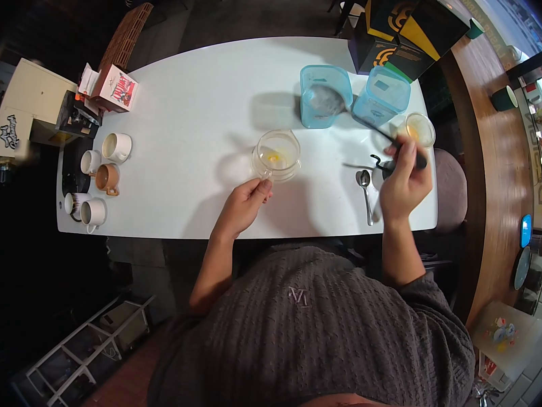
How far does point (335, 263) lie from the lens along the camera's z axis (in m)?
0.34

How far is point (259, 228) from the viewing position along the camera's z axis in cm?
49.5

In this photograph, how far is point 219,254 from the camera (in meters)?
0.34

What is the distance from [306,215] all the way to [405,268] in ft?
0.86

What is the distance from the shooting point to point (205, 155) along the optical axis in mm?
519

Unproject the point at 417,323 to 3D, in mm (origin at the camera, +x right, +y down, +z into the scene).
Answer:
(166, 137, 165)

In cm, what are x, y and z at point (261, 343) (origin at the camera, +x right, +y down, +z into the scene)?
(-1.0, 13.9, 17.3)

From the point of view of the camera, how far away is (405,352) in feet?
0.43

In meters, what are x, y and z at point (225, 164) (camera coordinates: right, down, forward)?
(-0.114, -0.099, 0.514)

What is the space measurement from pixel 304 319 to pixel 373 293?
10.0cm

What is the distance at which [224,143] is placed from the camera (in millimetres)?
513

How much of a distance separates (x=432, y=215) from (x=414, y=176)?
0.38m

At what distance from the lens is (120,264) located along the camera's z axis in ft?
5.18

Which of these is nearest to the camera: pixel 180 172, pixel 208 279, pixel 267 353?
pixel 267 353

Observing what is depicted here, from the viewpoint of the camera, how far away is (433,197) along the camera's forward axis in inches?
18.25

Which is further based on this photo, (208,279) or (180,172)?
(180,172)

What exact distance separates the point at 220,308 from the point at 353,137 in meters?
0.48

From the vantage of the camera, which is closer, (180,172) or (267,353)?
(267,353)

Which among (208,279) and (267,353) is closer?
(267,353)

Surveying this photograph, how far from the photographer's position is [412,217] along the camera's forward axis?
1.520 feet

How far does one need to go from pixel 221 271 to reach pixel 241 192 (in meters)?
0.14

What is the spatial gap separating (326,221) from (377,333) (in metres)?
0.34

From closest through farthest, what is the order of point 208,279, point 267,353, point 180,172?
1. point 267,353
2. point 208,279
3. point 180,172
